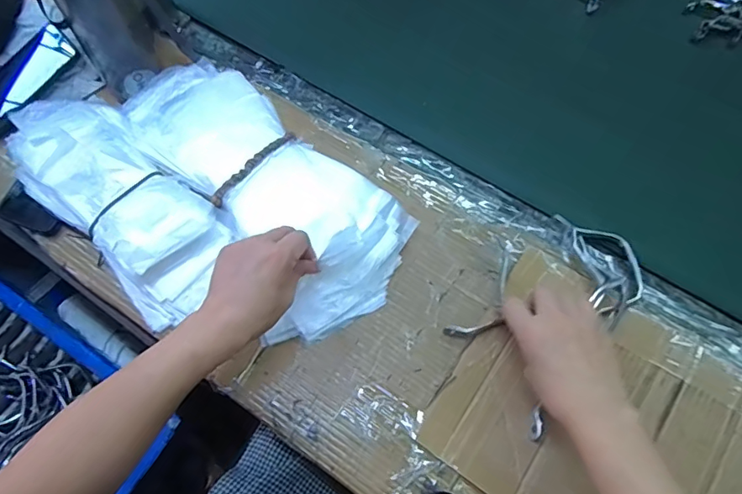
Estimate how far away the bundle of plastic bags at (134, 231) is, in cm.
55.6
